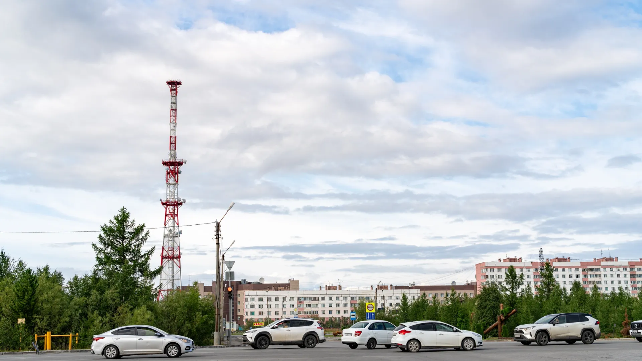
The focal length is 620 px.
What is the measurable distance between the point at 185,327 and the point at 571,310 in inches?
1500

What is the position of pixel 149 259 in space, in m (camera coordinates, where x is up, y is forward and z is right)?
(-7.63, 59.88, -16.53)

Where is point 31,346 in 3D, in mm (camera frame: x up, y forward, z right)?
(-10798, 40375, -18802)

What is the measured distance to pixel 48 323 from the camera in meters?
45.7

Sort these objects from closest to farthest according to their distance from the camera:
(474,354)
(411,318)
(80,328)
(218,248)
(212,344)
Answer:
(474,354), (218,248), (80,328), (212,344), (411,318)

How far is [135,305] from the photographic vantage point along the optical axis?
5434 cm

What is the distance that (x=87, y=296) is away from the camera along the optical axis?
5388cm

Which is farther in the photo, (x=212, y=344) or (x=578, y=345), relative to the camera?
(x=212, y=344)

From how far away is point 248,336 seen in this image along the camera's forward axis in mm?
31906

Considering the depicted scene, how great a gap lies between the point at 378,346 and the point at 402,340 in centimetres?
998

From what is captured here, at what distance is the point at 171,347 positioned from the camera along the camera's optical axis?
2606 cm

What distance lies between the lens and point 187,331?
198ft

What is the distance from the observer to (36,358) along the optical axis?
86.3 ft

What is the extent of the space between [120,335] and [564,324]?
2073 cm

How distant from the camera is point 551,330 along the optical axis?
1186 inches

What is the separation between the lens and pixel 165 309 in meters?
60.4

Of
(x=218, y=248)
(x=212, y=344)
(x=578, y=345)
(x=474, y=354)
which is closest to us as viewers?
(x=474, y=354)

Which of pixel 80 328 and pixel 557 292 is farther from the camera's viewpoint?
pixel 557 292

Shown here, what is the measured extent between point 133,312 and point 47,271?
7.74 metres

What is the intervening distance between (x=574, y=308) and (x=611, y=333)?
4.68 metres

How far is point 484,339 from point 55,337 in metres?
30.8

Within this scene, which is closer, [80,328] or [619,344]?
[619,344]

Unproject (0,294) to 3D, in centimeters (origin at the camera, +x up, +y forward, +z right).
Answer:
(-839, 4559, -2354)
